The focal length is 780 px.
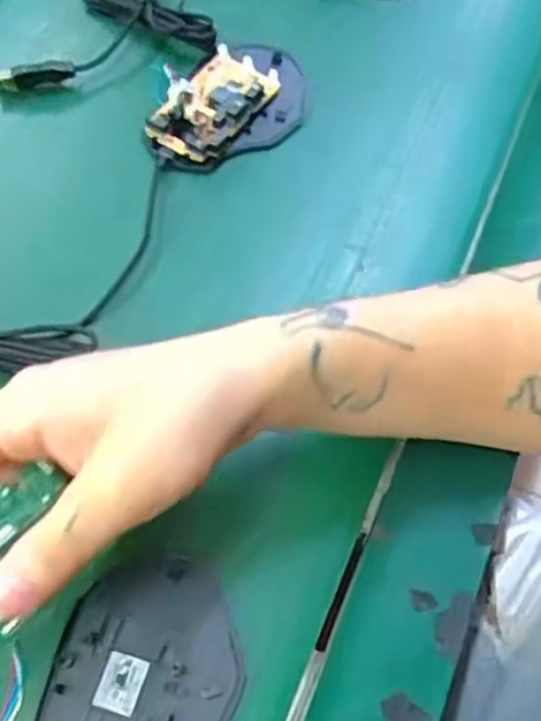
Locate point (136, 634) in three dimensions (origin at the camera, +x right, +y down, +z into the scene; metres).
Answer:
(-0.054, 0.111, 0.310)

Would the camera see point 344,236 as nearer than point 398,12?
No

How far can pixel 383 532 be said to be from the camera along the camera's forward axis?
33.3 cm

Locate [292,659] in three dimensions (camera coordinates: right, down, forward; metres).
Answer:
(0.010, 0.135, 0.344)

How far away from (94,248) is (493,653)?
1.168ft

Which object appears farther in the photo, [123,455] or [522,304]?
[522,304]

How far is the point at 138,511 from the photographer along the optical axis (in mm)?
261

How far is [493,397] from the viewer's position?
30.9 cm

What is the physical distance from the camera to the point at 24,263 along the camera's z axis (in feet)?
1.633

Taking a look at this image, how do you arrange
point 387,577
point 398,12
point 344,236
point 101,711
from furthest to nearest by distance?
point 344,236 > point 398,12 > point 387,577 > point 101,711

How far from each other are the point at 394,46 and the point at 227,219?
182 millimetres

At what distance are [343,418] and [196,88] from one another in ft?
0.823

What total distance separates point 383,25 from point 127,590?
0.408 metres

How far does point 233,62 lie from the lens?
0.481 m

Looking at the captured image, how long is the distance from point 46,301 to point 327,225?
212 millimetres

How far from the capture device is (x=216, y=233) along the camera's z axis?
1.551 ft

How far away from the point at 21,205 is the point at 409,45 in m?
0.280

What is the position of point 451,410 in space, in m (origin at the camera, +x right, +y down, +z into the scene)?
(0.073, 0.020, 0.311)

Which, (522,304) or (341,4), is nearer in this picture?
(522,304)

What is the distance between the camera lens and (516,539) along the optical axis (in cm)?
48.5

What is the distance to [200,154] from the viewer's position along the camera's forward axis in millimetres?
443

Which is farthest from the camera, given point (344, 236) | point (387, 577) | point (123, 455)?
point (344, 236)

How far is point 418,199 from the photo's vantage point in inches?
22.79
